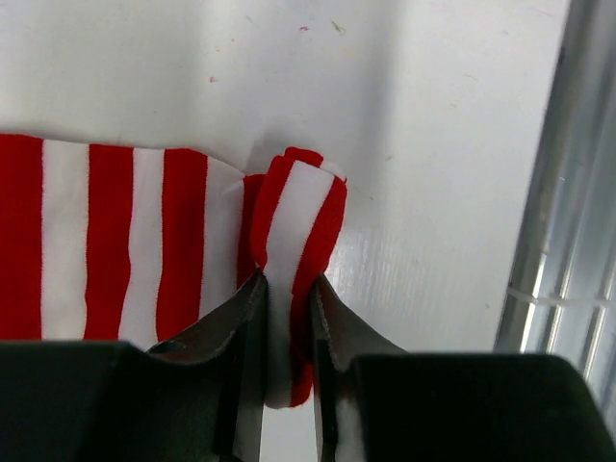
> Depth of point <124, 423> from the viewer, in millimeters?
31 millimeters
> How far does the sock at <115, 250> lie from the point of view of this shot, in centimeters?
14.2 centimeters
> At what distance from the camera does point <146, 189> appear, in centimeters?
14.1 centimeters
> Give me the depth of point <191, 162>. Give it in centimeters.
14.1 centimeters
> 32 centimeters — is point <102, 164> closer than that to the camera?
Yep
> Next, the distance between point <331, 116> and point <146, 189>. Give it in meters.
0.080 meters
